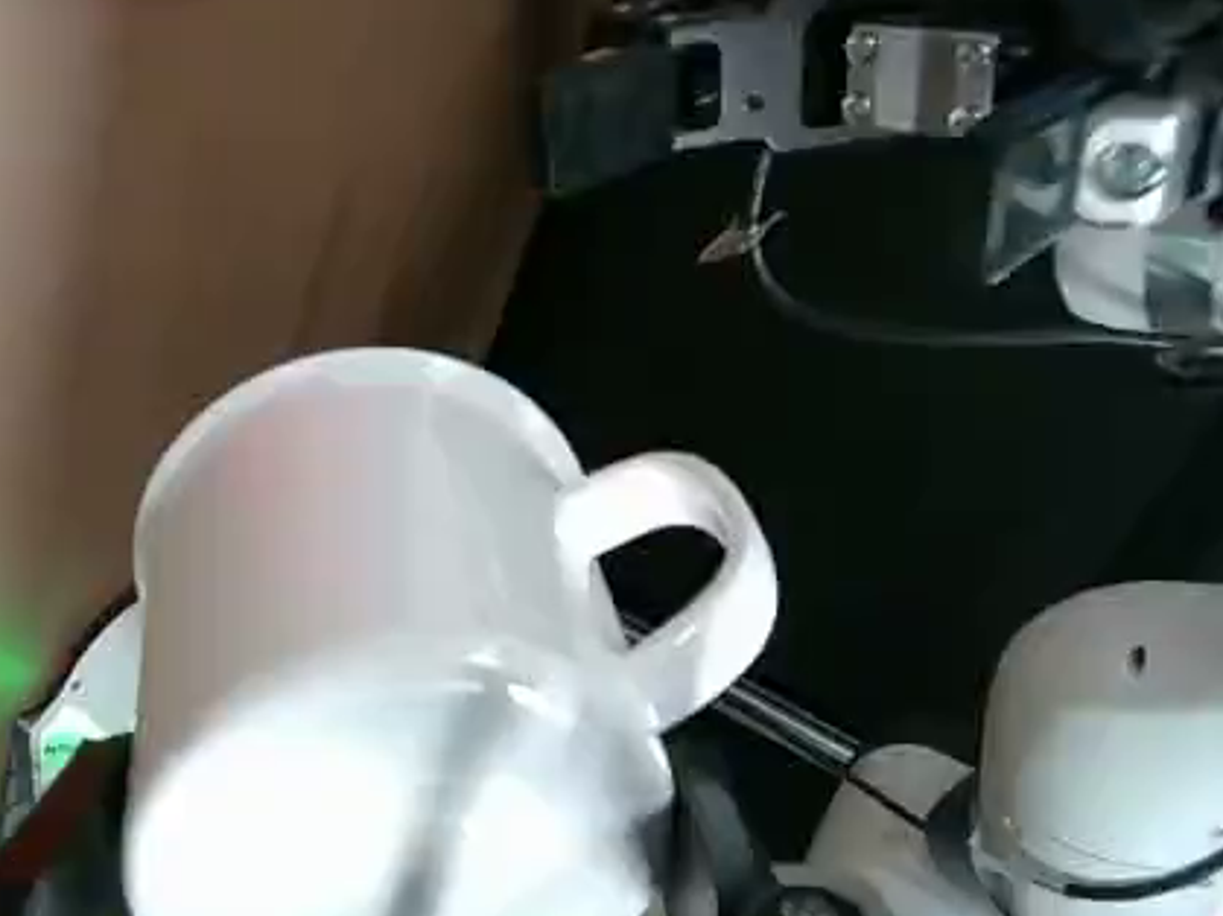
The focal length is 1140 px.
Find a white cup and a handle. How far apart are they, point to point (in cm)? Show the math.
White cup: pixel (375, 532), depth ≈ 13.8 cm
Handle: pixel (704, 649), depth ≈ 14.3 cm
Gap across the image ≈ 4.4 cm
Depth gap = 14.3 − 13.8 = 0.5 cm
Distance = √(gap across the image² + depth gap²) = √(4.4² + 0.5²) = 4.4 cm
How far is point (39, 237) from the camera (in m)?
0.601
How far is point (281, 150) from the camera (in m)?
0.775
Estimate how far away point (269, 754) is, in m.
0.124
